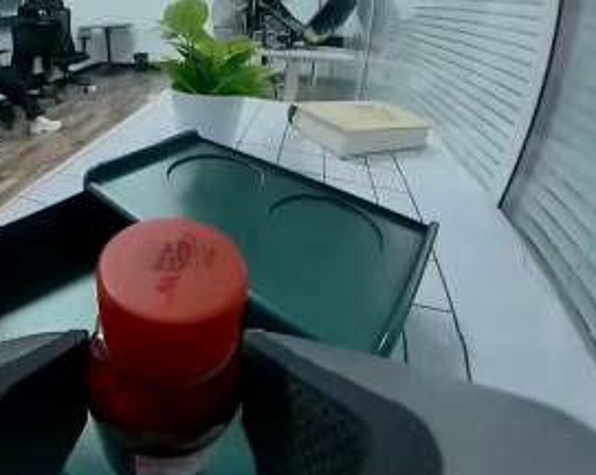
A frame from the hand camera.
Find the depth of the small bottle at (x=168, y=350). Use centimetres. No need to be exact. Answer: 7
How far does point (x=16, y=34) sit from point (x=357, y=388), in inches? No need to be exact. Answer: 129
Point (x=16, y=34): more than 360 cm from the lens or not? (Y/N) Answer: N
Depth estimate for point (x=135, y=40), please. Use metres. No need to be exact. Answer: 3.76
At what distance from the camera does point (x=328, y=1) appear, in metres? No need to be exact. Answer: 1.43
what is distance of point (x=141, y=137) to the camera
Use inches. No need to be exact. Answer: 18
